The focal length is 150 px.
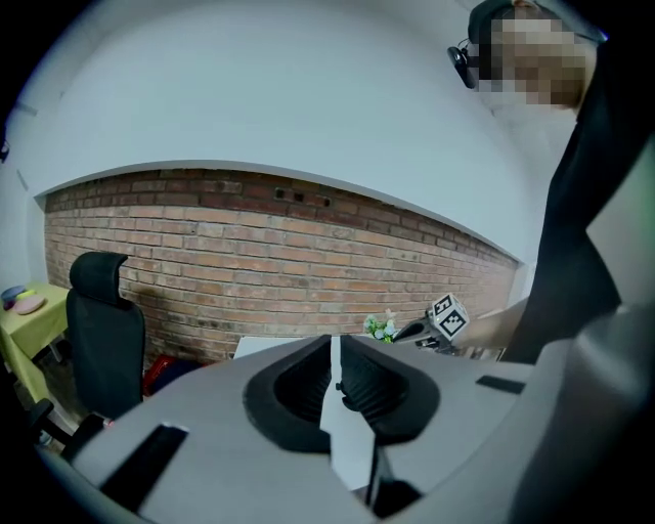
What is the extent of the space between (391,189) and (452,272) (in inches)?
33.32

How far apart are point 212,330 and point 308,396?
2.526 ft

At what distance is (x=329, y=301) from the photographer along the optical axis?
707 mm

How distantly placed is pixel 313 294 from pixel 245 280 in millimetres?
301

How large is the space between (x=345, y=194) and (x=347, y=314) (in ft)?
1.87

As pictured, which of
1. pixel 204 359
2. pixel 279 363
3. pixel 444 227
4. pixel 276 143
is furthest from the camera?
pixel 444 227

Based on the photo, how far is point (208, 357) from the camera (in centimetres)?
58.5

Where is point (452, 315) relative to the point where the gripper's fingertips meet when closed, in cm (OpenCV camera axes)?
(27.2, 7.3, 17.5)

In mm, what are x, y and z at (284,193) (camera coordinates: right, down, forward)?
(-182, -267, 576)

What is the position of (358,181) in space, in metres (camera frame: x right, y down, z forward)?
(0.103, -0.278, 0.503)

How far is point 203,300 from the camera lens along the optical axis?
0.55m

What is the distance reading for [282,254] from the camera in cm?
61.7

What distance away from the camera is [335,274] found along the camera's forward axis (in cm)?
69.4

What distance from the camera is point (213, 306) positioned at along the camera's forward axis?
0.57m

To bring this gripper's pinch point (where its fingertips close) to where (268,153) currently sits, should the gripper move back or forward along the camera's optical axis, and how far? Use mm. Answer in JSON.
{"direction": "forward", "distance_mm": 299}

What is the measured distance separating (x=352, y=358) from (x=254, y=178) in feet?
2.19

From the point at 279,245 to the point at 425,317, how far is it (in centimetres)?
56.9

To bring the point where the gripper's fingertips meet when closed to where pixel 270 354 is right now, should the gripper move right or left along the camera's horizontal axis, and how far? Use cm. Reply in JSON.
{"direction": "left", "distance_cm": 4.1}

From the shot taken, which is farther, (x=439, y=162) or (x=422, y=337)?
(x=439, y=162)

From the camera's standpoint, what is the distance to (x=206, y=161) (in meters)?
0.37

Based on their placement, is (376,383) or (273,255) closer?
(376,383)

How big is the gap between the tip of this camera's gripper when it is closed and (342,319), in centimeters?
68.2

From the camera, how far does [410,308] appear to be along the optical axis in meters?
0.87

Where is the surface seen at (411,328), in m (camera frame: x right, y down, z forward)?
(0.235, 0.193, 0.389)

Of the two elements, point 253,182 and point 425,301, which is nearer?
point 253,182

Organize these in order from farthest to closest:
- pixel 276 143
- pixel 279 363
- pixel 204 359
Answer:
pixel 204 359 > pixel 276 143 > pixel 279 363

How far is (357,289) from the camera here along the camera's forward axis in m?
0.74
